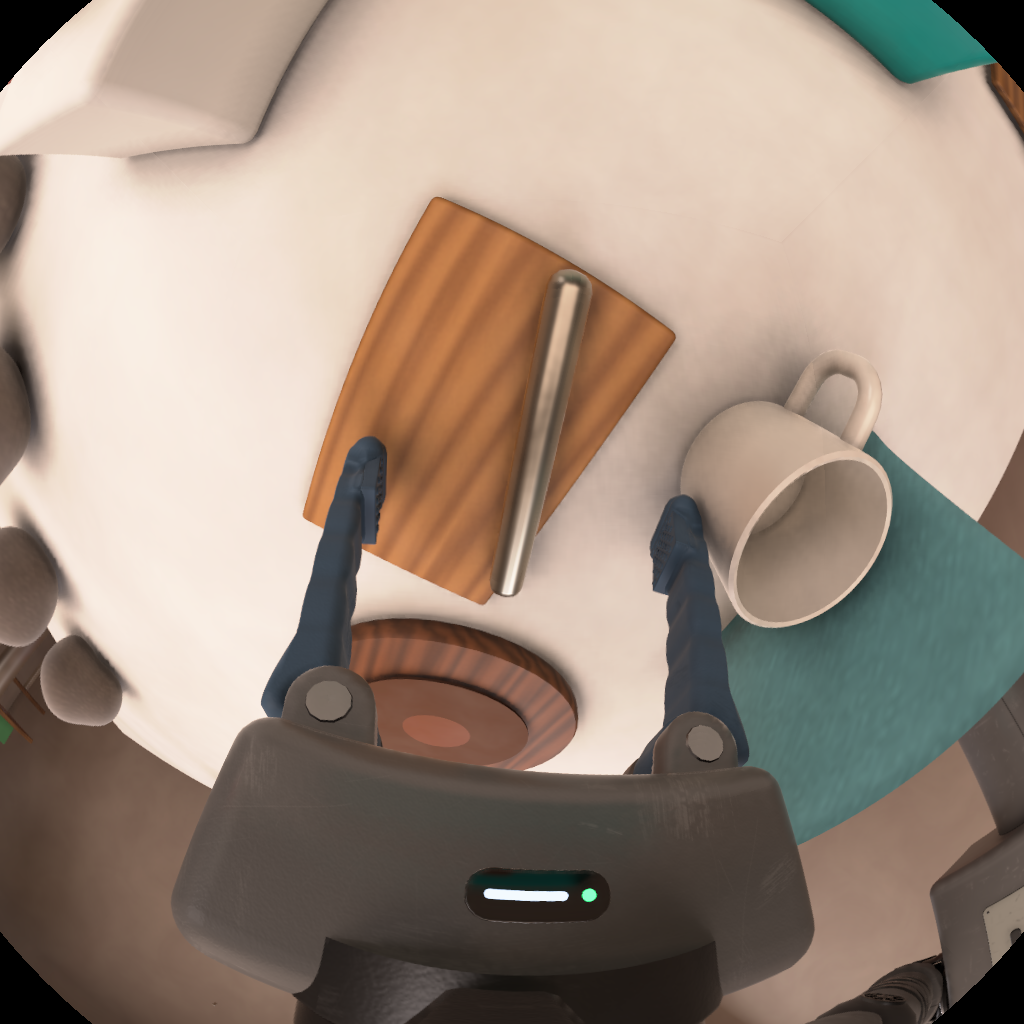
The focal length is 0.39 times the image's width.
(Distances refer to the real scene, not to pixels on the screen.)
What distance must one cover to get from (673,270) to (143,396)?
0.315 metres

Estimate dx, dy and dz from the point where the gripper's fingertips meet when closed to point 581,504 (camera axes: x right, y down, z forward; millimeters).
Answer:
(29, 4, 26)

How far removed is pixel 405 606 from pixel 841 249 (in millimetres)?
329

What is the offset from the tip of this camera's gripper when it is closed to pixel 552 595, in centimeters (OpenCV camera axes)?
(1.8, 5.8, 5.8)

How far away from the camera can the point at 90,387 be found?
0.168 meters

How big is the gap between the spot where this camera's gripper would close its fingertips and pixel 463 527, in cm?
4.4

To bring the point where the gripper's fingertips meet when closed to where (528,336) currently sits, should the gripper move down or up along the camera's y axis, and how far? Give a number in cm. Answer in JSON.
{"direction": "up", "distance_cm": 6.5}

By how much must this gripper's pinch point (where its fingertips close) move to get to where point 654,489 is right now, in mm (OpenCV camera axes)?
(67, -4, 20)

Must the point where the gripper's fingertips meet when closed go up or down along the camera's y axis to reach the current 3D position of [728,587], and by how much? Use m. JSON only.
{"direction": "down", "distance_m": 0.037}

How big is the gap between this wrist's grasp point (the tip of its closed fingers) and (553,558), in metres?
0.058

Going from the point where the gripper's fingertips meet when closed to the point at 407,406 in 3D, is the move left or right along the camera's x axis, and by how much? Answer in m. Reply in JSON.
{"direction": "left", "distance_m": 0.053}

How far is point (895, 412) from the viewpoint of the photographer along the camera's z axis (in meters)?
0.159

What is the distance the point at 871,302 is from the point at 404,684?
37.5 cm

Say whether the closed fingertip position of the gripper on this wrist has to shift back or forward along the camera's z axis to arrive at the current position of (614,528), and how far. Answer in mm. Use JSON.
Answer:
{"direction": "forward", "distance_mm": 32}

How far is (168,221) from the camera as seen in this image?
12.0 centimetres

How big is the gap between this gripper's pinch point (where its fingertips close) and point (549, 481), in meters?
0.018

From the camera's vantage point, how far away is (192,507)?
21.6 cm

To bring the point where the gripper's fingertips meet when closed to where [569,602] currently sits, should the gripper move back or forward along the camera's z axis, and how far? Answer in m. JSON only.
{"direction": "forward", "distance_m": 0.061}

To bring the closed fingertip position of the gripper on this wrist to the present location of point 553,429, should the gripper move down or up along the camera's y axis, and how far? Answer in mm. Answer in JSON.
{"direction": "up", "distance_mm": 25}

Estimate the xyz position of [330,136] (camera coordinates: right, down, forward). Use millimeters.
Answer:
(-83, -171, 110)
